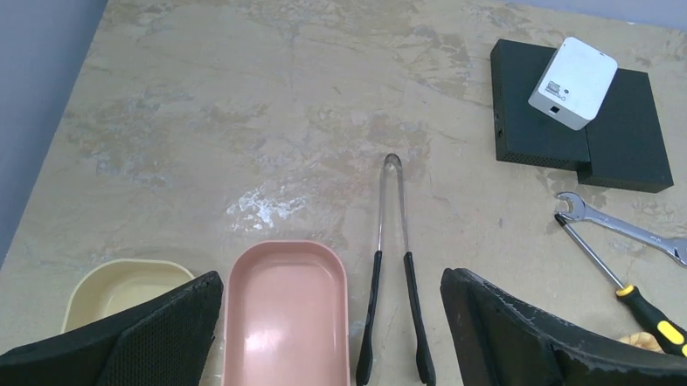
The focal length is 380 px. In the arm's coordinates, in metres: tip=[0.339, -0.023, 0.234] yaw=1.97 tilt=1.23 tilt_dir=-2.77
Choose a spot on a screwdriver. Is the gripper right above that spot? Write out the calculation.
Screwdriver: pixel (678, 344)
Where the gripper would land: (324, 326)
Error right in the picture ≈ 0.338 m
Error up in the picture ≈ -0.015 m
Picture right, in the arm's axes = (cos(yaw), sin(yaw)) = (cos(1.97), sin(1.97)) = (-0.389, 0.921)
Picture up, in the arm's axes = (-sin(yaw), cos(yaw)) = (-0.921, -0.389)
Move = error right × picture right + error up × picture up = 0.338 × (-0.389, 0.921) + (-0.015) × (-0.921, -0.389) = (-0.118, 0.317) m
Goal = tip + move = (0.339, -0.023) + (-0.118, 0.317) = (0.221, 0.294) m
Distance to move = √((-0.118)² + 0.317²) = 0.338 m
Lined up (within 0.02 m)? 0.338 ≥ 0.02, so no
